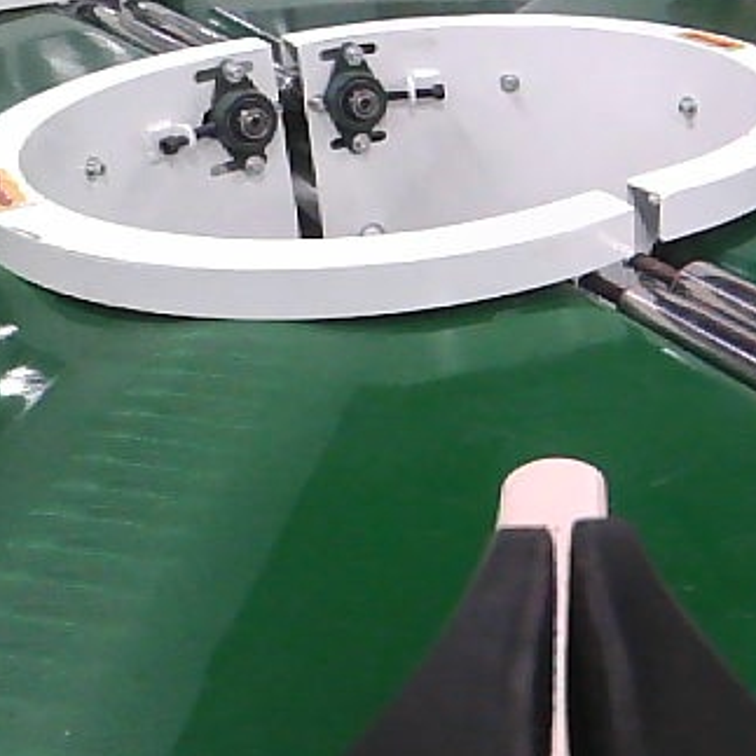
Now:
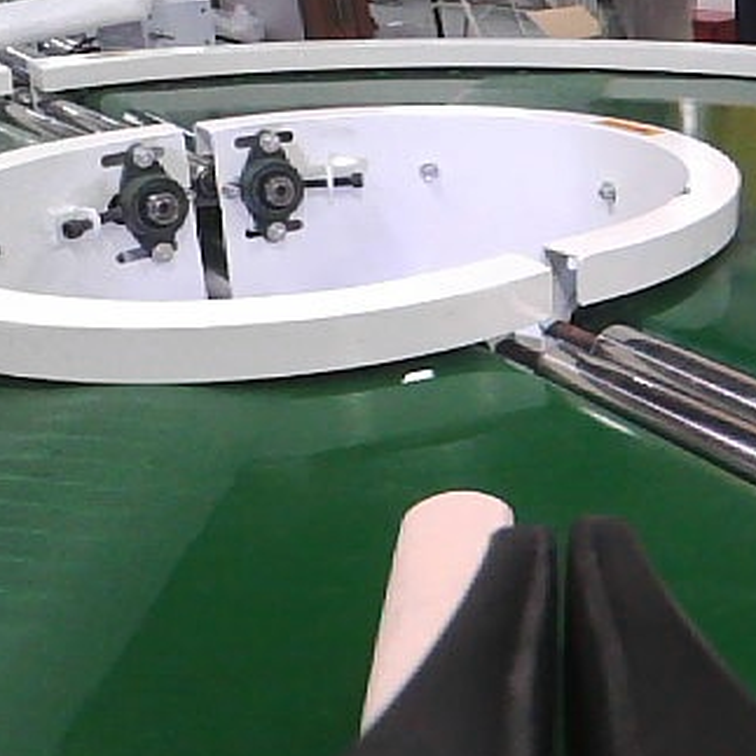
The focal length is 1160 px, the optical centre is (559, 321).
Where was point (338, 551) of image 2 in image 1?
[439, 493]
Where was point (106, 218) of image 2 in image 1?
[200, 134]
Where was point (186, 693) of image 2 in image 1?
[311, 629]
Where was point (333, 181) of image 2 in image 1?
[415, 92]
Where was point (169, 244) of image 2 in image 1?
[260, 157]
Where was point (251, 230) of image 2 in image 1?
[336, 141]
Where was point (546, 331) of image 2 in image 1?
[628, 263]
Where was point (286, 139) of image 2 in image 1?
[369, 51]
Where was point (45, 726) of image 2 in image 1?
[191, 657]
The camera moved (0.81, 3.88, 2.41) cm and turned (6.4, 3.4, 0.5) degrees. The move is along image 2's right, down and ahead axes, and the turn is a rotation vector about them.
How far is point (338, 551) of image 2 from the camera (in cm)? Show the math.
In image 1: (439, 493)
Lens distortion: small
Without the rotation = (439, 493) rotated by (-6.4, -3.4, -0.5) degrees = (367, 632)
Parallax in y = 632 - 551 = 81 px
Pixels from centre = 632 - 321 = 311 px
Depth = (focal length · move down - pixels from centre · move ahead) / parallax = (1160 · 3.88 - 311 · 2.41) / 81 = (4500.8 - 749.51) / 81 = 3751.29 / 81 = 46.3 cm
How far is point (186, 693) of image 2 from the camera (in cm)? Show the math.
In image 1: (311, 629)
Lens distortion: small
Without the rotation = (311, 629) rotated by (-6.4, -3.4, -0.5) degrees = (231, 781)
Parallax in y = 781 - 693 = 88 px
Pixels from centre = 781 - 321 = 460 px
Depth = (focal length · move down - pixels from centre · move ahead) / parallax = (1160 · 3.88 - 460 · 2.41) / 88 = (4500.8 - 1108.6) / 88 = 3392.2 / 88 = 38.5 cm
